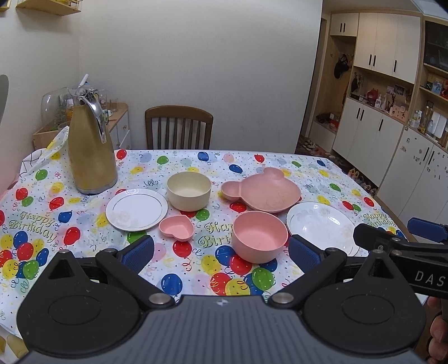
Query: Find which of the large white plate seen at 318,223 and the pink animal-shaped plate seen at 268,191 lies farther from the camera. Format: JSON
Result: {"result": "pink animal-shaped plate"}
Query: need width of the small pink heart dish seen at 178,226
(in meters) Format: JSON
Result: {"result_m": 0.076}
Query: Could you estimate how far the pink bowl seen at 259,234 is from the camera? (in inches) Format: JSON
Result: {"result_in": 18.1}
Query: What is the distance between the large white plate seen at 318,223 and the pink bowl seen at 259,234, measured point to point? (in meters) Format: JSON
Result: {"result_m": 0.187}
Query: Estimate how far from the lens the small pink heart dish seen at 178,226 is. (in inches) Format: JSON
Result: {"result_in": 18.2}
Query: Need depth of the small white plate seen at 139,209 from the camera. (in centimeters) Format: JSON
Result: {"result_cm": 49.3}
